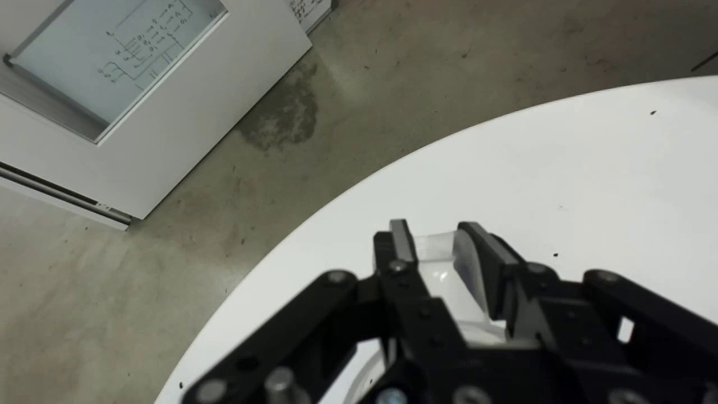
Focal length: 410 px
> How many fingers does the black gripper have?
Two fingers
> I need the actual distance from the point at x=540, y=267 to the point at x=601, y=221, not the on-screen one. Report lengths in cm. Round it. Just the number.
20
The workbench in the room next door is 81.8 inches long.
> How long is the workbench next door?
81.8 inches
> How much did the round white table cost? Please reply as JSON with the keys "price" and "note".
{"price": null, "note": "The photo doesn't show what the table cost, so I can't tell."}
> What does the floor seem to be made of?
The floor looks like it's made of concrete.
